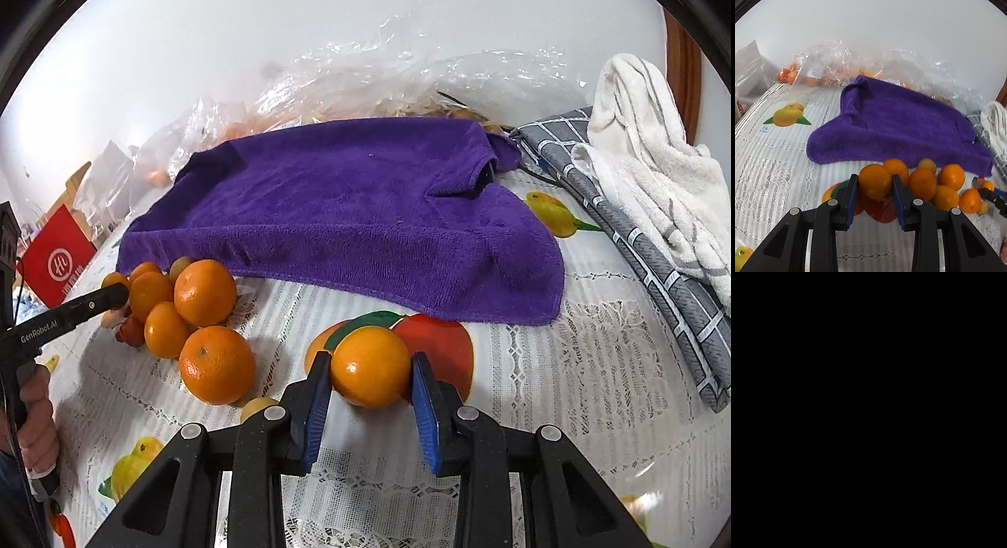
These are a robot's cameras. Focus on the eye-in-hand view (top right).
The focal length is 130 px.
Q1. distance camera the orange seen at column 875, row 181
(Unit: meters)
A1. 0.103 m

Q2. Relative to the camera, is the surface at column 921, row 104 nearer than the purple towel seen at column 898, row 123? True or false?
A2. false

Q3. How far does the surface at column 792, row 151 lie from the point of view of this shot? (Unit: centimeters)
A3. 14.2 cm

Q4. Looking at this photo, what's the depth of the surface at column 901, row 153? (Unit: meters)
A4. 0.160 m

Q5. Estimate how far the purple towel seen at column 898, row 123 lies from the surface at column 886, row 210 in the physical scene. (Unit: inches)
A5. 6.2 in

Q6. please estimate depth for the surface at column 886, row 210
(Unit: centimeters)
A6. 12.0 cm

